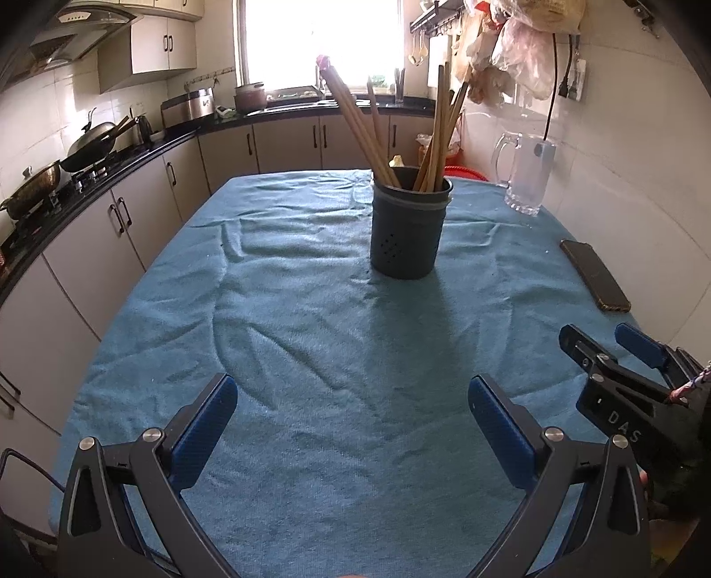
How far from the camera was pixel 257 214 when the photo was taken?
1.318ft

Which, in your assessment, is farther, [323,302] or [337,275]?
[337,275]

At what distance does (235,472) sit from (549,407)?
251 millimetres

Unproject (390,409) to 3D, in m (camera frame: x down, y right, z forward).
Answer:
(0.082, 0.027, 0.187)

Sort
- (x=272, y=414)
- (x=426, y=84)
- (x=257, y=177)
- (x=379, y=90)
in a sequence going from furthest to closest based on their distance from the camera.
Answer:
(x=379, y=90), (x=426, y=84), (x=257, y=177), (x=272, y=414)

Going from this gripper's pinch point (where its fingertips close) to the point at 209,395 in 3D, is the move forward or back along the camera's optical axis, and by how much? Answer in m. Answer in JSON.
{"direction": "back", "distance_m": 0.041}

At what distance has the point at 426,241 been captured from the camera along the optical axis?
10.20 inches

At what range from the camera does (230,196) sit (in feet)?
1.521

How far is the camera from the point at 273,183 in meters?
0.499

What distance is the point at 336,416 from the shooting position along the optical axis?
18.3cm

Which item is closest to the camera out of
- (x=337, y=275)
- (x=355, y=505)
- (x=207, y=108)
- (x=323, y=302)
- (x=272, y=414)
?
(x=355, y=505)

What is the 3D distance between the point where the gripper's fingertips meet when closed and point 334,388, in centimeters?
7.9

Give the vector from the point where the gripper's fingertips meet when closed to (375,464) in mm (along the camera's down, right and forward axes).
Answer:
(77, 15, 26)

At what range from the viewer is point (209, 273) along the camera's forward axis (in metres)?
0.296

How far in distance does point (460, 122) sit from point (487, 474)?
1.419 meters

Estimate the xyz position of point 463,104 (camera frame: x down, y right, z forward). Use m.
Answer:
(-0.913, 0.524, 0.989)

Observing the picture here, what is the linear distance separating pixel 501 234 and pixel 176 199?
140.1cm

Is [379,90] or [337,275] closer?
[337,275]

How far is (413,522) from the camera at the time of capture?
0.410 ft

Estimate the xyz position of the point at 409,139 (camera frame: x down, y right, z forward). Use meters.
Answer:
(-0.834, 0.294, 1.265)

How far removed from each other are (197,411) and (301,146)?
150.1 cm

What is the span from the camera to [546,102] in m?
0.460

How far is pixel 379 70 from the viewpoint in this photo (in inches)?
55.37

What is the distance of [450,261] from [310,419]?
0.240 meters

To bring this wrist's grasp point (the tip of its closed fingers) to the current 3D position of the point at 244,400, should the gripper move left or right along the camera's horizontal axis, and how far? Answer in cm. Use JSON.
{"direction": "left", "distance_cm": 8.4}

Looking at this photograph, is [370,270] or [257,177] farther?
[257,177]

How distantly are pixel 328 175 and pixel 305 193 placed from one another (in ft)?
0.332
